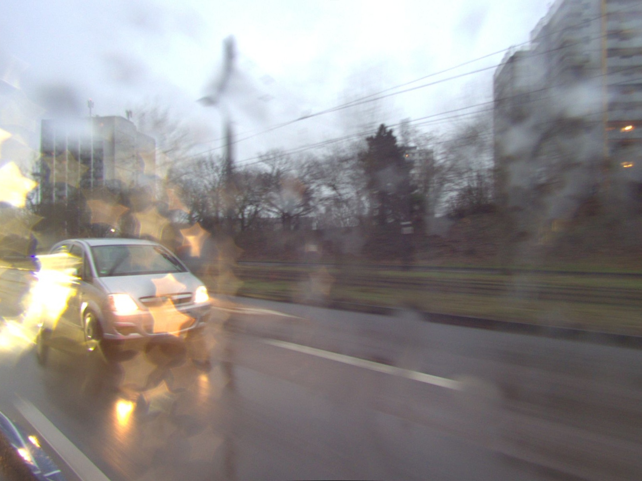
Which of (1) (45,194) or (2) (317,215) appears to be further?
(2) (317,215)

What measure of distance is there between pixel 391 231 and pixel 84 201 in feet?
91.2

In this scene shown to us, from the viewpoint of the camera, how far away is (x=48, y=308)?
22.8ft

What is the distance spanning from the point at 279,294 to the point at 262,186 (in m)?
33.8

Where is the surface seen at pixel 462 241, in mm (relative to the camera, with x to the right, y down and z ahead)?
(12512, 126, 34883)

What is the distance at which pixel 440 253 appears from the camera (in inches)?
1344

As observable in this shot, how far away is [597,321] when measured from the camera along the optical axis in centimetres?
649

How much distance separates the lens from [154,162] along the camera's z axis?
16664mm

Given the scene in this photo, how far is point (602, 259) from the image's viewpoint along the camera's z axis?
2620 cm

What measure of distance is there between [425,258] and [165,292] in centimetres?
2946

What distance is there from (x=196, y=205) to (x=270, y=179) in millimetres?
14114

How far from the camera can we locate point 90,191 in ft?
77.4

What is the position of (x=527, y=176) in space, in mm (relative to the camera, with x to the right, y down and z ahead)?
(15563, -4654, 29483)

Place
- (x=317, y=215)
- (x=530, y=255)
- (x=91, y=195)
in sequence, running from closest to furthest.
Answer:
(x=91, y=195)
(x=530, y=255)
(x=317, y=215)

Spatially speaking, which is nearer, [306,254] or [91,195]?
[91,195]

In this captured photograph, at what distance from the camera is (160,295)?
22.5 feet

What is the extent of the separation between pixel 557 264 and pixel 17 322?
1157 inches

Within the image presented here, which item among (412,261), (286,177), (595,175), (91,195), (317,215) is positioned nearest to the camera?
(91,195)

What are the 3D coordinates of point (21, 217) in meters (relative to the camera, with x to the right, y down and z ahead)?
(-46.03, -3.37, 63.44)

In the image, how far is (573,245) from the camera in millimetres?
29051

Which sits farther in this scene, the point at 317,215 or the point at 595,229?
the point at 317,215

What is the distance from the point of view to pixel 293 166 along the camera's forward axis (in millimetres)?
42129

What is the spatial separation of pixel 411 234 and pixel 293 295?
30572 mm
